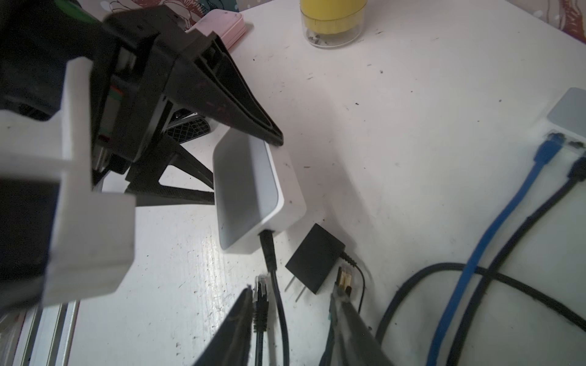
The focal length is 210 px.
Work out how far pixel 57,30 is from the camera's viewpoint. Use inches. The depth is 3.8 in.
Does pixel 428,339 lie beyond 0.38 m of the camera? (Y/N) N
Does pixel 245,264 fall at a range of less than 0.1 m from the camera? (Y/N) N
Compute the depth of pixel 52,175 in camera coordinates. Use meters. 0.066 m, roughly.
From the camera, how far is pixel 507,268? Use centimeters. The depth is 18.2 cm.
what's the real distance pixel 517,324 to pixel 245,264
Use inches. Best guess: 9.3 in.
